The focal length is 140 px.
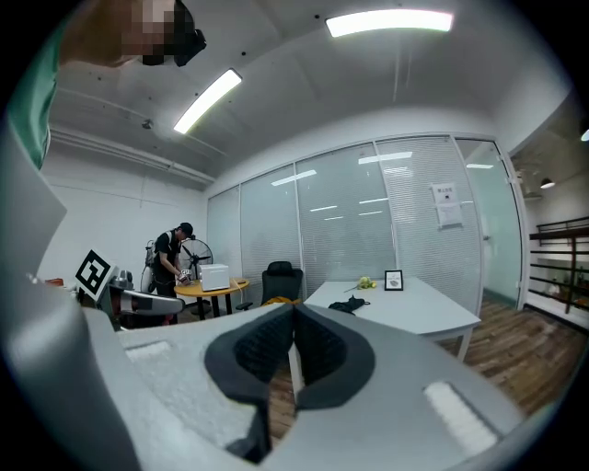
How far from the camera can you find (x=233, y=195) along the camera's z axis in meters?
2.388

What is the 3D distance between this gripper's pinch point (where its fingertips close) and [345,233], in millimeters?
1546

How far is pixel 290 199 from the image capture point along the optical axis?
6.128 ft

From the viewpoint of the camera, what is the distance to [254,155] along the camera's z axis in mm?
2235

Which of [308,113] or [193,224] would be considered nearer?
[308,113]

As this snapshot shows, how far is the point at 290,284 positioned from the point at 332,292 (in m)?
0.600

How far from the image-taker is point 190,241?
7.490ft

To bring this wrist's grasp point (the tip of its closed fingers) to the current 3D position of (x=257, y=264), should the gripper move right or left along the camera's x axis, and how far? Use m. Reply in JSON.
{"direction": "left", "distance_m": 0.582}

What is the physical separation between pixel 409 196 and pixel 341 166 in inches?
34.38

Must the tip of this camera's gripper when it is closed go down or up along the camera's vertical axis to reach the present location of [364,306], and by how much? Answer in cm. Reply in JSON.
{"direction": "down", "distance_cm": 41.0}

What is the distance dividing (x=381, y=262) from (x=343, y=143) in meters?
1.550

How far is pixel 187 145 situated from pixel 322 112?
9.645 feet

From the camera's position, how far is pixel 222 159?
267.9 centimetres

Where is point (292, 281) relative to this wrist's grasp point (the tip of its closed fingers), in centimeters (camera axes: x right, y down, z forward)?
(-3.8, 49.5, 152.6)

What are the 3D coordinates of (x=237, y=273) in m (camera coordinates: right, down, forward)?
(-0.992, 0.649, 2.233)

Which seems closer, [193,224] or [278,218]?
[278,218]

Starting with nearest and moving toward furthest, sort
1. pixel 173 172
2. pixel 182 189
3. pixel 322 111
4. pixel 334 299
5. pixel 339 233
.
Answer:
pixel 334 299
pixel 339 233
pixel 322 111
pixel 173 172
pixel 182 189

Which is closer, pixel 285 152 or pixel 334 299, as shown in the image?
pixel 334 299

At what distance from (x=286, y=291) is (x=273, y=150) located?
2.130 meters

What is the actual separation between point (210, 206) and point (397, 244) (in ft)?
11.035

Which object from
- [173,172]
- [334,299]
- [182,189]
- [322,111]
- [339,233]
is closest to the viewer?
[334,299]

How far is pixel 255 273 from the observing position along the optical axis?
2060 mm

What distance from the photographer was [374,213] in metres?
1.414

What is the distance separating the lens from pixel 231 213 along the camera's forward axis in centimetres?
237.5

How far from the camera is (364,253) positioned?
4.710 feet

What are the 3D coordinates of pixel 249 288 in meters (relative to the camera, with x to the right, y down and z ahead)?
(-0.742, 0.849, 2.100)

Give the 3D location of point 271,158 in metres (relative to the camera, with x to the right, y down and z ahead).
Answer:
(-0.388, -1.249, 2.064)
